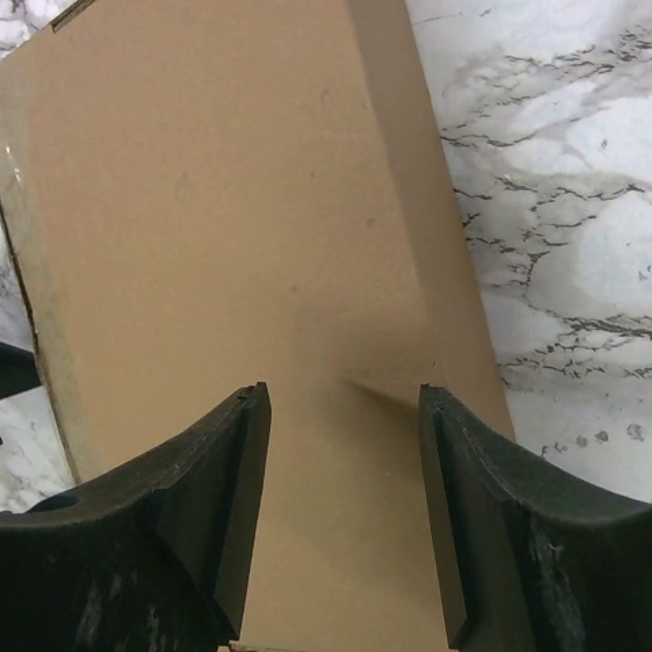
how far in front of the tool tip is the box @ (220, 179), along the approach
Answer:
That'd be 7.2 cm.
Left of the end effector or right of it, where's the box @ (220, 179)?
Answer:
Left, that's it.
